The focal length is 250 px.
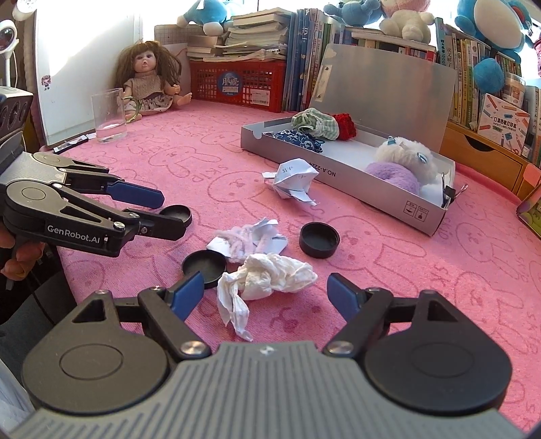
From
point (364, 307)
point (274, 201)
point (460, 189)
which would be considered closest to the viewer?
point (364, 307)

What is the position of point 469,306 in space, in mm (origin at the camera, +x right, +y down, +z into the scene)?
(172, 78, 152)

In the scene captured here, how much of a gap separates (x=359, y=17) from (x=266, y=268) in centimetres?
64.1

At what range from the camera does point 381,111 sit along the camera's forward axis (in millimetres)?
462

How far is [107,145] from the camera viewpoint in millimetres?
399

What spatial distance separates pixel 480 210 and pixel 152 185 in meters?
0.47

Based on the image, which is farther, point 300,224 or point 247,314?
point 300,224

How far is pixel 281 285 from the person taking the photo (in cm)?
15.1

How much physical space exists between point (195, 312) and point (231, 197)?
13.9 cm

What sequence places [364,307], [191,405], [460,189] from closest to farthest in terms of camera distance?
[191,405], [364,307], [460,189]

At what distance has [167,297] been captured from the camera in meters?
0.09

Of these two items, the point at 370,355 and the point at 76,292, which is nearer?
the point at 370,355

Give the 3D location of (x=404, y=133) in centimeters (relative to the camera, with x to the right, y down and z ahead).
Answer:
(27.9, -16.7, 44.2)

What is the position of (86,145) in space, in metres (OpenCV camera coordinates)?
(-0.374, -0.142, 0.406)

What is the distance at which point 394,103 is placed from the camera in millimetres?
441

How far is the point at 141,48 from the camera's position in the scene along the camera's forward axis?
1.676 feet

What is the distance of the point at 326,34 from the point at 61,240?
65.0cm

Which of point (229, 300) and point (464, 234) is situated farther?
point (464, 234)

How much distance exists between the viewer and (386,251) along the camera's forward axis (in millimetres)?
208

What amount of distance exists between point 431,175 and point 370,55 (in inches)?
13.88

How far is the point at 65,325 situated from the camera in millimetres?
53

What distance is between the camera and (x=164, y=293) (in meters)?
0.10

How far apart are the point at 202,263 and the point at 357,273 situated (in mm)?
120
